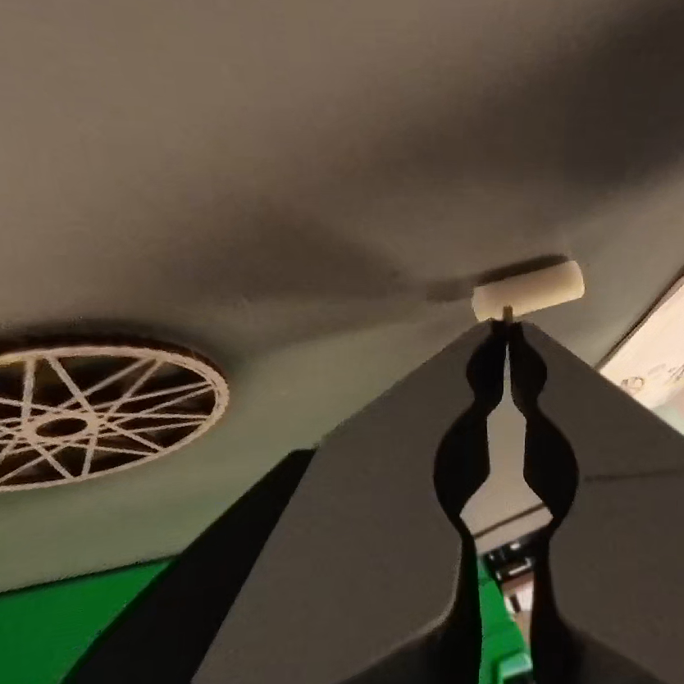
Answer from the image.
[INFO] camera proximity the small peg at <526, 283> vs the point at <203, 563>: point at <203, 563>
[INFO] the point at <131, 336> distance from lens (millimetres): 140
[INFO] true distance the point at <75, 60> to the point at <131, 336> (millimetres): 62
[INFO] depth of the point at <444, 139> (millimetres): 112
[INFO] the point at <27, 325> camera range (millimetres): 129
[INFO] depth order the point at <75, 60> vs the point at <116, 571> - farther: point at <116, 571>
